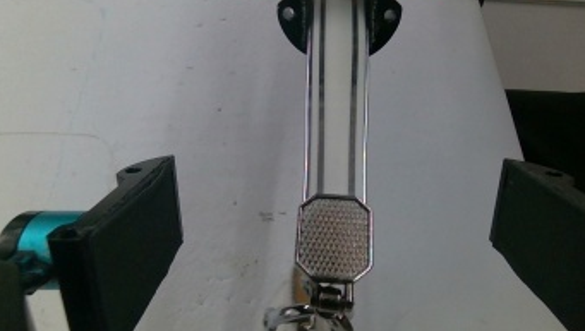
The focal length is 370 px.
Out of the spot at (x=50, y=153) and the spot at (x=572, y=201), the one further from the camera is the spot at (x=50, y=153).
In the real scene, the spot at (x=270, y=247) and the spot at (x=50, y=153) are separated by 6.4 inches, point to point.
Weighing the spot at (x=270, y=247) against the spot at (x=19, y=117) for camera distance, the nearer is the spot at (x=270, y=247).
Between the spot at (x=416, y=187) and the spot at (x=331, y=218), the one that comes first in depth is the spot at (x=331, y=218).
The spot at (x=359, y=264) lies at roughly 3.1 inches from the camera.
